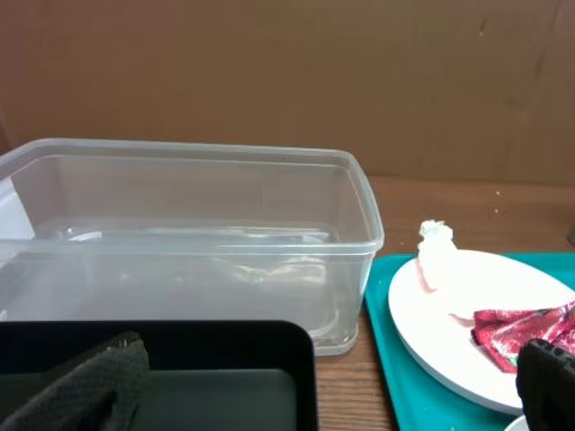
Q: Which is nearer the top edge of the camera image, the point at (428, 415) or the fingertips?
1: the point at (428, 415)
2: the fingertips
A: 2: the fingertips
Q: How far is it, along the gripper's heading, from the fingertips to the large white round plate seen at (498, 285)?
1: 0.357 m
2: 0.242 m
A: 2: 0.242 m
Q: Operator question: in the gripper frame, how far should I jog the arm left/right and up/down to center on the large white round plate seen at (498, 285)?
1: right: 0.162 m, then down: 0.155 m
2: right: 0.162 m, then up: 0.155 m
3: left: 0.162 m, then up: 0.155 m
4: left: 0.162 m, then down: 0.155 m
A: 1: right: 0.162 m, then down: 0.155 m
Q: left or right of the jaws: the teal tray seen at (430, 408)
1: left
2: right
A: 2: right
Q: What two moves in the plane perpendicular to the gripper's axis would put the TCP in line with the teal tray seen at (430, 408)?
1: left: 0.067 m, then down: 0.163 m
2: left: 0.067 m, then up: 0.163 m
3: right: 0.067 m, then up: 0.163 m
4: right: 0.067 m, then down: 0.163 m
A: 4: right: 0.067 m, then down: 0.163 m
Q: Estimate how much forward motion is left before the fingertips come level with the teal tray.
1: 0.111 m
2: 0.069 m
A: 1: 0.111 m
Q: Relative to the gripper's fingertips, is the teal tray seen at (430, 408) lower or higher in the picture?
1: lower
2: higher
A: 1: lower
